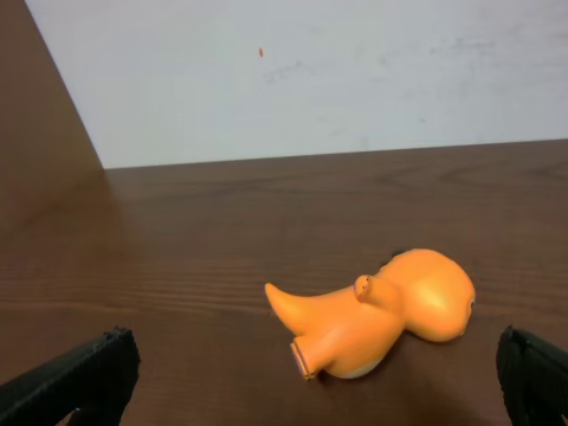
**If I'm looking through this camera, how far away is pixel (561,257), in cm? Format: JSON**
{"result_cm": 32.9}

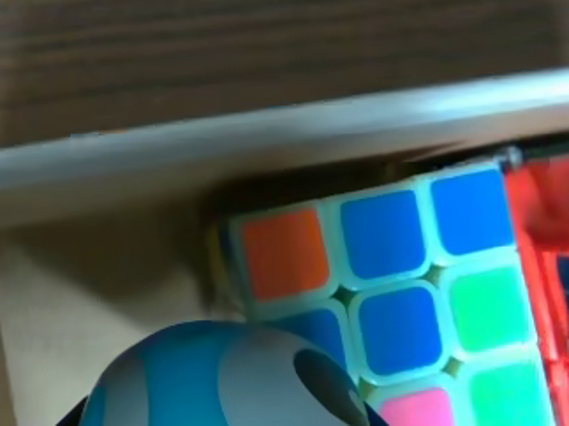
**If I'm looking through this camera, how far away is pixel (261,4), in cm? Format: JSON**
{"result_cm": 16.8}

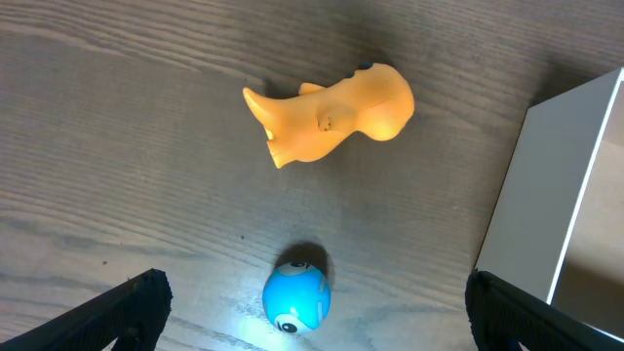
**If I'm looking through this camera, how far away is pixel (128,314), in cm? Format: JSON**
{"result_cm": 7.5}

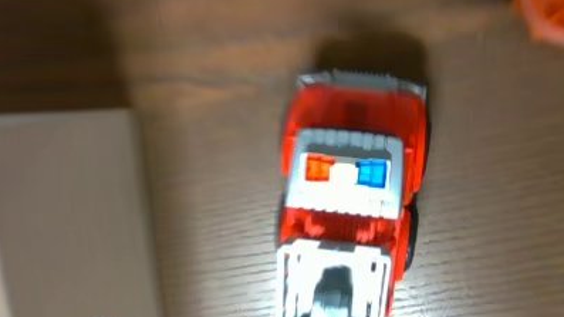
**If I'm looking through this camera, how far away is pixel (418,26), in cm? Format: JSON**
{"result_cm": 20.9}

